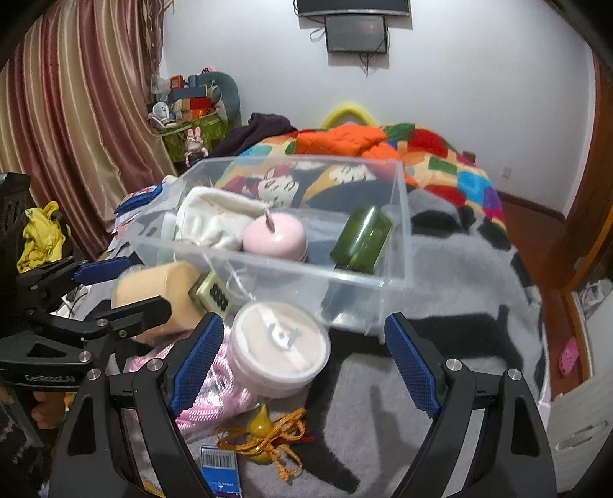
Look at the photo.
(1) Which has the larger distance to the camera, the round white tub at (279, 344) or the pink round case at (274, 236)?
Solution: The pink round case
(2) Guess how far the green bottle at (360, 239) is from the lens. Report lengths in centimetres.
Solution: 20cm
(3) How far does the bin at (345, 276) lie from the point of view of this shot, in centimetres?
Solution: 13cm
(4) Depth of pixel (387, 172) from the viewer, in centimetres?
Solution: 23cm
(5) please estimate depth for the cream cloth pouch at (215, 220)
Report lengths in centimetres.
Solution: 23cm
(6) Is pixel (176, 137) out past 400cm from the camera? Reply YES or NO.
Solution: NO
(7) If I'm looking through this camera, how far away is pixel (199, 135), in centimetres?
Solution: 105cm
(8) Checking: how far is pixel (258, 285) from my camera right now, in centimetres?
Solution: 16cm
